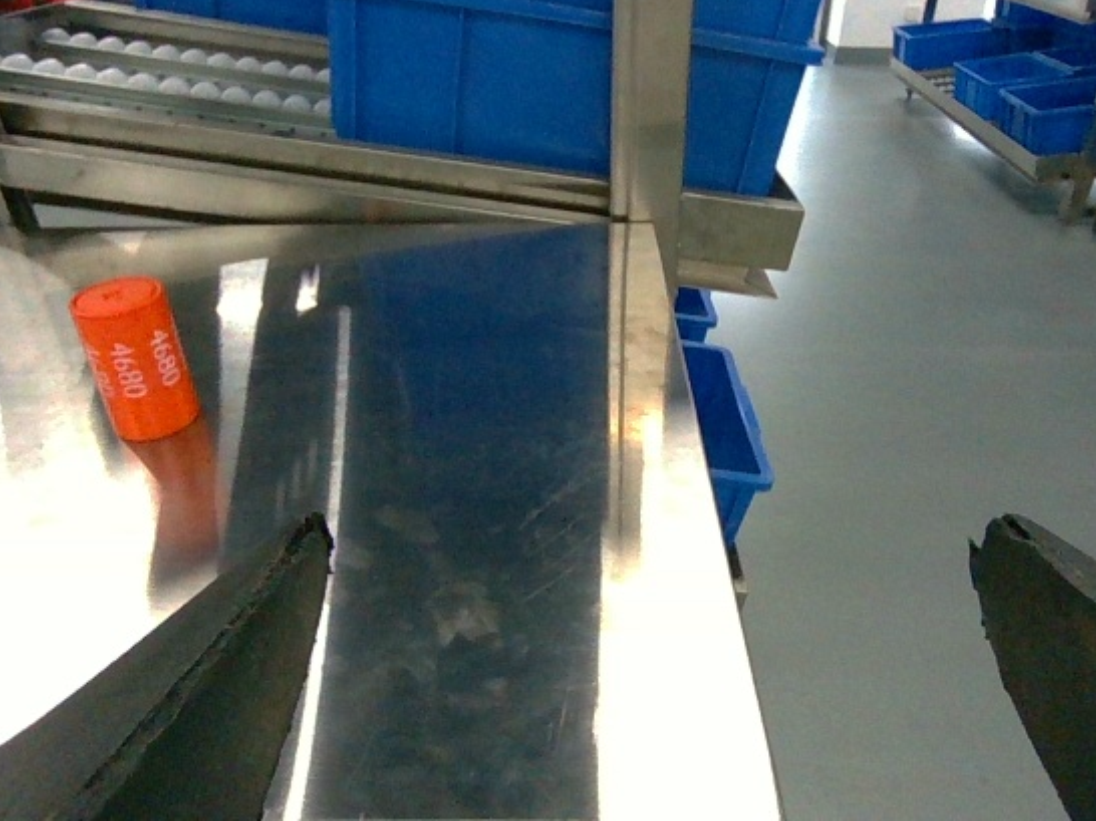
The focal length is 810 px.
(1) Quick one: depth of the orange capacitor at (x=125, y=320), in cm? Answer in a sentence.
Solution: The camera is separated from the orange capacitor at (x=125, y=320) by 42.1 cm.
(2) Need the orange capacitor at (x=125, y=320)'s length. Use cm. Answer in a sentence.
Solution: Judging from the image, the orange capacitor at (x=125, y=320) is about 9.3 cm long.
